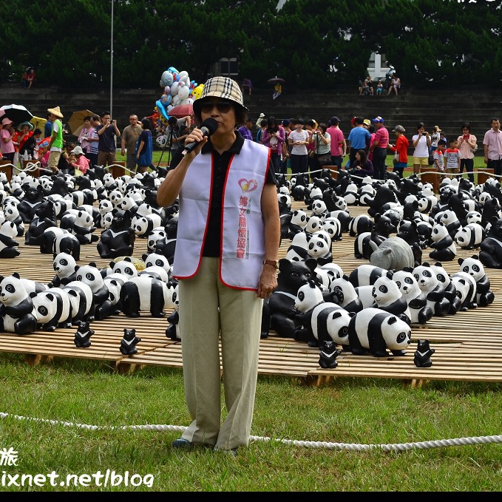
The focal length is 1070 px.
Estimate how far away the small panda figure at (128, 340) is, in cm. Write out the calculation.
Edges: (130, 328), (130, 356)
Real size ≈ 21.3 cm
Apparent size = 356 - 328 = 28 px
Distance = focal length · real size / apparent size = 1070 · 21.3 / 28 = 814.0 cm
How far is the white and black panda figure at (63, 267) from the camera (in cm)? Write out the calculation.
Edges: (64, 252), (64, 285)
Real size ≈ 33.6 cm
Apparent size = 285 - 252 = 33 px
Distance = focal length · real size / apparent size = 1070 · 33.6 / 33 = 1089.5 cm
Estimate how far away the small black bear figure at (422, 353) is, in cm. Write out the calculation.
Edges: (424, 339), (424, 367)
Real size ≈ 20.6 cm
Apparent size = 367 - 339 = 28 px
Distance = focal length · real size / apparent size = 1070 · 20.6 / 28 = 787.2 cm
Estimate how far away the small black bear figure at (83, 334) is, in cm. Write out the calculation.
Edges: (83, 321), (83, 348)
Real size ≈ 21.8 cm
Apparent size = 348 - 321 = 27 px
Distance = focal length · real size / apparent size = 1070 · 21.8 / 27 = 863.9 cm
